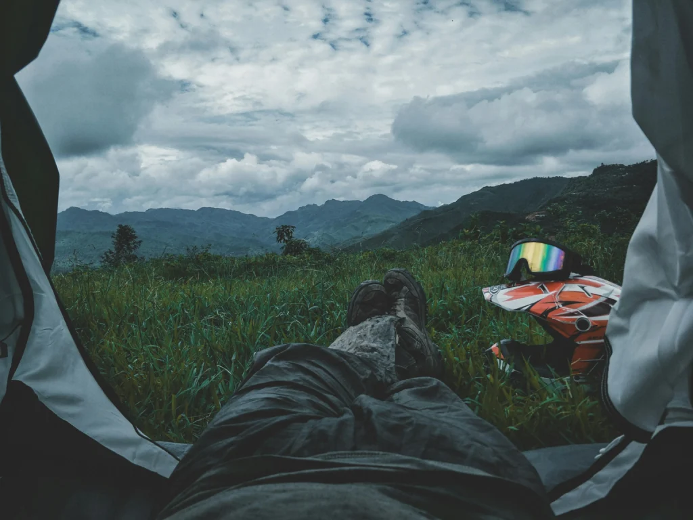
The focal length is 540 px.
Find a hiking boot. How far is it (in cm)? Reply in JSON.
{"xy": [411, 326], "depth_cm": 139.2}
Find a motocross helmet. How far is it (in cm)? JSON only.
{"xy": [555, 311], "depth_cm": 118.2}
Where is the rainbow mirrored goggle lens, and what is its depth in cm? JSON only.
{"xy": [537, 257], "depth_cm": 127.9}
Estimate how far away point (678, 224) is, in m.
0.767
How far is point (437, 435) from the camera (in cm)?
77.6
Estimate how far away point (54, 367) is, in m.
1.046
